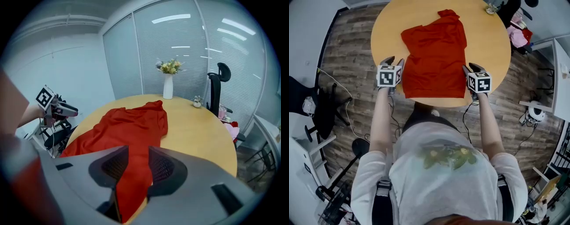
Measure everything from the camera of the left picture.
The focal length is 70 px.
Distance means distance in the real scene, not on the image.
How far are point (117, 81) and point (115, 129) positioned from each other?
1658 mm

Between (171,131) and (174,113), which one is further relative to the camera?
(174,113)

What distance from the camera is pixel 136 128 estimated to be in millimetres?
310

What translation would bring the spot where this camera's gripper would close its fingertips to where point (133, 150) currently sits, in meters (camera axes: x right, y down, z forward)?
(-0.014, 0.080, 0.111)

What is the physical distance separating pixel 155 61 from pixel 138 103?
870 millimetres

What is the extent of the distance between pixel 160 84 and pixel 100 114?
1.028 metres

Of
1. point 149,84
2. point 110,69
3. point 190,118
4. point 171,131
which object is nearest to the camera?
point 171,131

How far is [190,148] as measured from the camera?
0.194 metres

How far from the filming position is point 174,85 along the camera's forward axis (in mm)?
937

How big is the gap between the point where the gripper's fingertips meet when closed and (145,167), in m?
0.124

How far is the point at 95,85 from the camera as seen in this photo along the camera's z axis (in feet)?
4.904

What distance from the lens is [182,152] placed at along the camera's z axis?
0.189 metres

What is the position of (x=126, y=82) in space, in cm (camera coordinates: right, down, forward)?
(-30.3, -72.2, 146.9)

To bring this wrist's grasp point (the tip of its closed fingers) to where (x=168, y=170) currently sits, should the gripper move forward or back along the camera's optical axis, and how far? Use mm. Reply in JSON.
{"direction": "back", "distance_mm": 47}

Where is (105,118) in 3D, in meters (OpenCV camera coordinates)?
(-0.191, 0.029, 0.355)

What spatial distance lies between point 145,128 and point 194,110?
1.321ft

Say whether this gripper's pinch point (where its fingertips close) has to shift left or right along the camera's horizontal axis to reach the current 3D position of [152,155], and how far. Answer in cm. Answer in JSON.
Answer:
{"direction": "right", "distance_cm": 2.8}

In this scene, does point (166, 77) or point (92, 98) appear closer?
point (166, 77)

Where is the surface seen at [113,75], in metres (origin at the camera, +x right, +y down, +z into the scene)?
(-0.691, -1.016, 1.587)

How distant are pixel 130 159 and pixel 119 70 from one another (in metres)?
1.750

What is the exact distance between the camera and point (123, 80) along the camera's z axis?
4.862 ft

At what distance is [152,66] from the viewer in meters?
0.969

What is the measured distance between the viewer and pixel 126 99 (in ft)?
2.334

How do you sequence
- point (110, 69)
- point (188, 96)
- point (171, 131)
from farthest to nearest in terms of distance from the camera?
point (110, 69) → point (188, 96) → point (171, 131)

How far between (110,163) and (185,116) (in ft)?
1.424

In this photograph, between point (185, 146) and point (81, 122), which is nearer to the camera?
point (185, 146)

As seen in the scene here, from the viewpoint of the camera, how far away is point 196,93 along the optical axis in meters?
0.782
